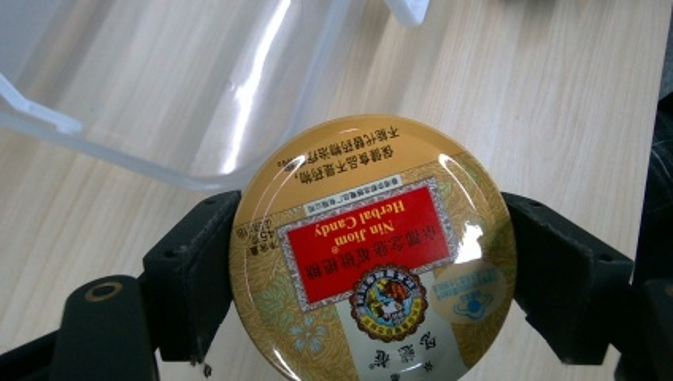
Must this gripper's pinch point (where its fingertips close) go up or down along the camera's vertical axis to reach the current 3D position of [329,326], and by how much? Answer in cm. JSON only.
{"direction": "down", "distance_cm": 2.3}

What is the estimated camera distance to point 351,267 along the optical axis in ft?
0.259

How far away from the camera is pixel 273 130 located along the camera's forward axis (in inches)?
9.17

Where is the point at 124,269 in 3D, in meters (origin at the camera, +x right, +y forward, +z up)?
(-0.132, 0.214, -0.049)

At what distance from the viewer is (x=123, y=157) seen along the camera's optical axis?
22.7 centimetres

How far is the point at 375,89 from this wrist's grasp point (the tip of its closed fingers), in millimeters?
151

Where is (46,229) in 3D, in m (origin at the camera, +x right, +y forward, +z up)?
(-0.185, 0.218, -0.025)

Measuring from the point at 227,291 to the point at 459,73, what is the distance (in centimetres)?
22.5

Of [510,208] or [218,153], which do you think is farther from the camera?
[218,153]

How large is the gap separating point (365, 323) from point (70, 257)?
22.1 cm

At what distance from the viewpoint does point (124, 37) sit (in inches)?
9.55

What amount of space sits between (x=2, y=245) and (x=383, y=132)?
26.3 centimetres

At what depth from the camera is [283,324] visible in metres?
0.078

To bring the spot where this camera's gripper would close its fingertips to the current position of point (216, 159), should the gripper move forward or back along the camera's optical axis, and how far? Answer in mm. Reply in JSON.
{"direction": "forward", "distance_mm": 115}

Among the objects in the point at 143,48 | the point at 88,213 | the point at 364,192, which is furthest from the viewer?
the point at 143,48

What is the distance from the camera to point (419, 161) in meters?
0.081

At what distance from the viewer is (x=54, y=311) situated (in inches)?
8.24

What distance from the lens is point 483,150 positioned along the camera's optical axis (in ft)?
0.770

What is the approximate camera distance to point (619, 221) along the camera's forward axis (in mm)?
228

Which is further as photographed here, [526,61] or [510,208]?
[526,61]

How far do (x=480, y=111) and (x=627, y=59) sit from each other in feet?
0.396

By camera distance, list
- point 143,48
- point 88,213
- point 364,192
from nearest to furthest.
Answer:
point 364,192 → point 88,213 → point 143,48

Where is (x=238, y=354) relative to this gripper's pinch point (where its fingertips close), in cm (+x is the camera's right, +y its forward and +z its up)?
(-6.8, 9.3, -9.1)

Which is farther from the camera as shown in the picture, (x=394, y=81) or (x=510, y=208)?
(x=394, y=81)

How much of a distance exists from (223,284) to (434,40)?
23.5 cm

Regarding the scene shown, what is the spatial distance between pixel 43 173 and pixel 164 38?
0.121 metres

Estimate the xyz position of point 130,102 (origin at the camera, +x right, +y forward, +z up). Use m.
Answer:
(-0.141, 0.234, 0.061)
